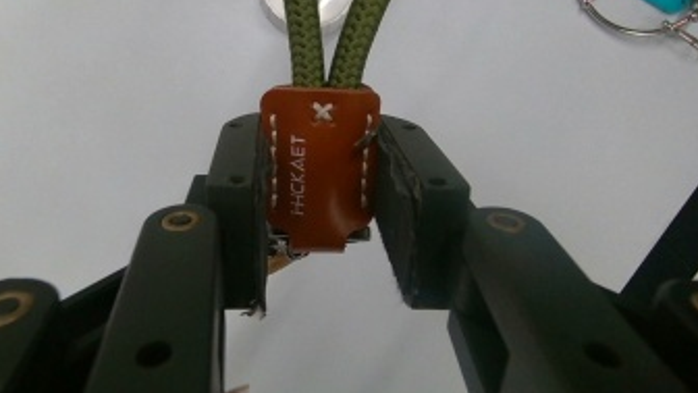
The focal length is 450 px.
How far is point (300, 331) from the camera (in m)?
0.261
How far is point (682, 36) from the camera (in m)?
0.291
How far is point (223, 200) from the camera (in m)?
0.078
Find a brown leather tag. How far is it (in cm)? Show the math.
Position in the image: (318, 121)
Endpoints: (320, 88), (320, 250)
Apparent span = 250 − 88 = 162 px
True span ≈ 3.7 cm
Distance = focal length × true span / apparent span = 450 × 3.7 / 162 = 10.3 cm
